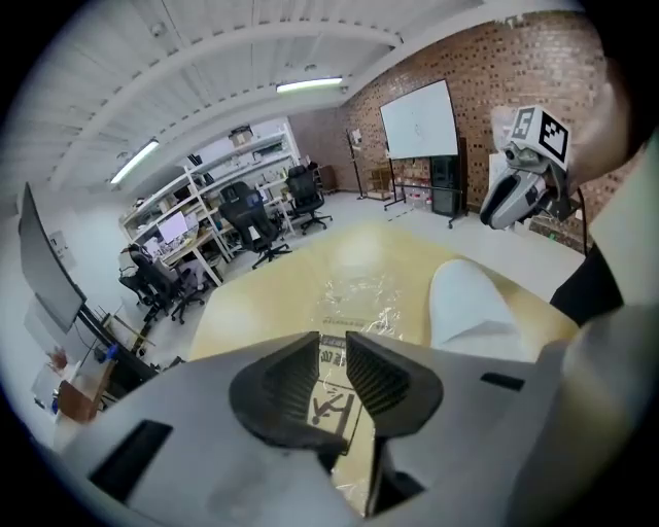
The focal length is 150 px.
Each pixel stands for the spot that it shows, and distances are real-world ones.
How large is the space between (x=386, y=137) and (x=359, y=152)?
5.022 ft

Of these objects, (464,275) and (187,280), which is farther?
(187,280)

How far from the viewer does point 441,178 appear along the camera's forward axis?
167.3 cm

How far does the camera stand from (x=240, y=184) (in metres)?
1.40

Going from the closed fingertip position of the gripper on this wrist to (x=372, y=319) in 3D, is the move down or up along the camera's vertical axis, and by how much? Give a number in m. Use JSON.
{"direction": "down", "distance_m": 0.037}

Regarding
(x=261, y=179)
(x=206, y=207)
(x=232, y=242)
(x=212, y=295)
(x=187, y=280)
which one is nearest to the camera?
(x=212, y=295)

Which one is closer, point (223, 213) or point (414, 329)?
point (414, 329)

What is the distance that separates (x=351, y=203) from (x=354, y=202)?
0.08 metres

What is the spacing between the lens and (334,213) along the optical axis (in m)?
3.25

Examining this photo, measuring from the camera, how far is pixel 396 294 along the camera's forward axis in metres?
0.24

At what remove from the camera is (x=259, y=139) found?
2186mm

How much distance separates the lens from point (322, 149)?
480.8 cm

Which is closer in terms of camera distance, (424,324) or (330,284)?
(424,324)

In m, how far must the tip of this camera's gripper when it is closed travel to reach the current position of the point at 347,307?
0.15

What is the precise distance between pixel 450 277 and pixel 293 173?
9.501 ft

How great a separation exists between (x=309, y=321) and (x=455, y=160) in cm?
228.5

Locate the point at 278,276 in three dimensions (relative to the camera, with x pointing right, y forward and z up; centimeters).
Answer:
(-13.7, 39.7, -4.5)

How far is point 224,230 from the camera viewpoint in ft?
8.40

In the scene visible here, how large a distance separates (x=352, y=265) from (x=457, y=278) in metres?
0.21

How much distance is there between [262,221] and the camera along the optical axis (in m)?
1.72

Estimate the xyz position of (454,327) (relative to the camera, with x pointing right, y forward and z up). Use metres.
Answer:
(0.148, 0.148, -0.082)

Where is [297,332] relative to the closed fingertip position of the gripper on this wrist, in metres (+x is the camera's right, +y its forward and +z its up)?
(-0.062, 0.125, -0.066)

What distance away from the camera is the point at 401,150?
1939 millimetres

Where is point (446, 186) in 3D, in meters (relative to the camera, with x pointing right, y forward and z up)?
(1.519, 1.659, 0.953)

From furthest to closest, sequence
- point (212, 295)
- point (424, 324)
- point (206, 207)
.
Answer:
point (206, 207)
point (212, 295)
point (424, 324)

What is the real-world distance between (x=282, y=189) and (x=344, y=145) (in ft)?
7.74

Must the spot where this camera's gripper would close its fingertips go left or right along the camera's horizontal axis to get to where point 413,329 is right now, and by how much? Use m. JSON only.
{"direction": "right", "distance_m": 0.102}
